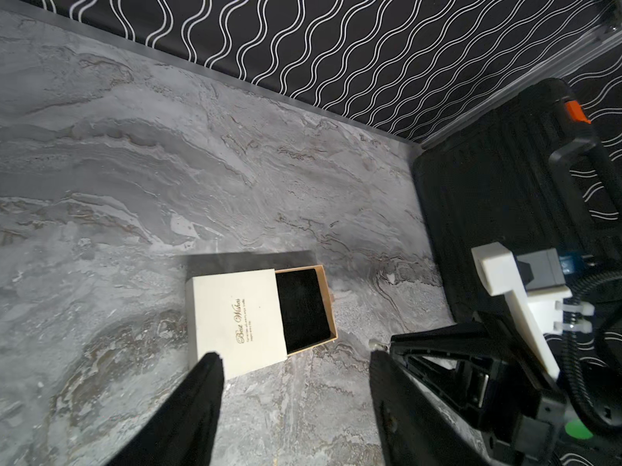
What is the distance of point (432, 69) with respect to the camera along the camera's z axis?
20.67 inches

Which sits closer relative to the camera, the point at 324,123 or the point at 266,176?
the point at 266,176

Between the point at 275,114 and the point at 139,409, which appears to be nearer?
the point at 139,409

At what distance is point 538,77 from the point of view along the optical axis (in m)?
0.600

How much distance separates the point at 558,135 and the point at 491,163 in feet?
0.313

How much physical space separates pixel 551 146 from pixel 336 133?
14.03 inches

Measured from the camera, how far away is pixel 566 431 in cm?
20.9

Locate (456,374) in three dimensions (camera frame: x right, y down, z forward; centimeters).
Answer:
(13.0, 11.8, 24.7)

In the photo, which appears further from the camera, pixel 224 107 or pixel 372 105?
pixel 372 105

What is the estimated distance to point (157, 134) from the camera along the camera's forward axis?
0.302 metres

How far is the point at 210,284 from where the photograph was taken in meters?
0.257

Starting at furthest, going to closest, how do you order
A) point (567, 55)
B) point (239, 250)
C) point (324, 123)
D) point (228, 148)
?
point (567, 55) → point (324, 123) → point (228, 148) → point (239, 250)

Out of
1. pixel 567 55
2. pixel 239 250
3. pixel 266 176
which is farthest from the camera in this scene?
pixel 567 55

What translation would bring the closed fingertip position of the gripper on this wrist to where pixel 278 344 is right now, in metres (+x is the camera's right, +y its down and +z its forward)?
(-0.031, 0.064, 0.183)

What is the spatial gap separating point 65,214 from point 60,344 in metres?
0.106

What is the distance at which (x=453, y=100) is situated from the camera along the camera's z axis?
2.071ft

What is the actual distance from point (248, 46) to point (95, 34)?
0.198 meters

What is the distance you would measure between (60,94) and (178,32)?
0.177 metres

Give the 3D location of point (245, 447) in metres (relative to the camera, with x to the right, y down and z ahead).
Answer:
(-0.066, 0.200, 0.267)

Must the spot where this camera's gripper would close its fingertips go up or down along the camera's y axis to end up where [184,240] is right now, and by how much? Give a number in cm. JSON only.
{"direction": "up", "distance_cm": 3.9}

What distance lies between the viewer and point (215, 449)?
251 mm

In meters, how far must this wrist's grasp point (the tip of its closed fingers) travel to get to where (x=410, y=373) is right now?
0.215

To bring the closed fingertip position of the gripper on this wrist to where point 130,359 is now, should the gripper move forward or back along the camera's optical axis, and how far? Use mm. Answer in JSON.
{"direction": "forward", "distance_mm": 133}

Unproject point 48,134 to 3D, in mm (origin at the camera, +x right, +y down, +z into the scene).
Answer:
(-257, -91, 237)

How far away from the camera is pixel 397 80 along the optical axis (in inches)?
20.82

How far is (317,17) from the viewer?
1.234ft

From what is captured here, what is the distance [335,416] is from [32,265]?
34.7 cm
